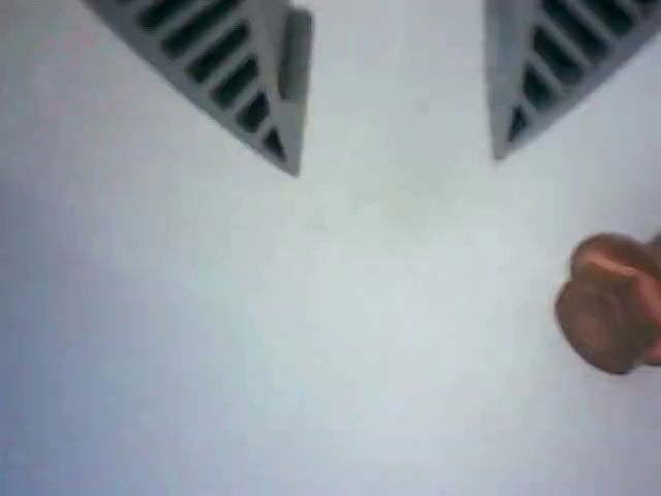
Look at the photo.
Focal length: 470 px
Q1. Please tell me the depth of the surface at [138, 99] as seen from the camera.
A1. 15.4 cm.

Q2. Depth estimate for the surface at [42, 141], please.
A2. 16.1 cm.

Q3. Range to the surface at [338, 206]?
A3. 16.6 cm.

